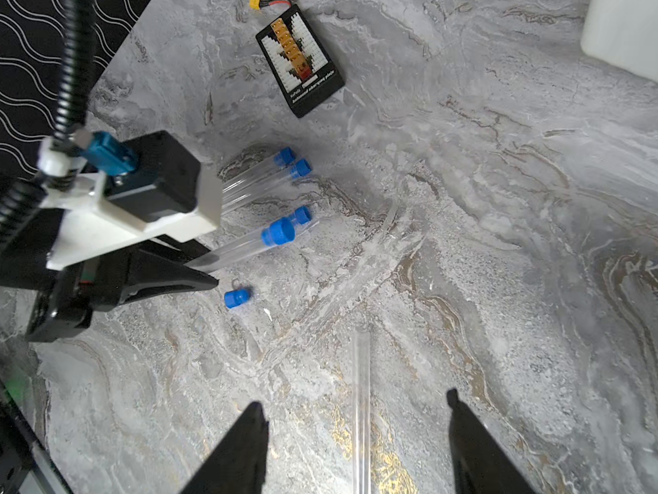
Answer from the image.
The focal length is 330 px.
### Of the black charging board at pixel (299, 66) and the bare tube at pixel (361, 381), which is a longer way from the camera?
black charging board

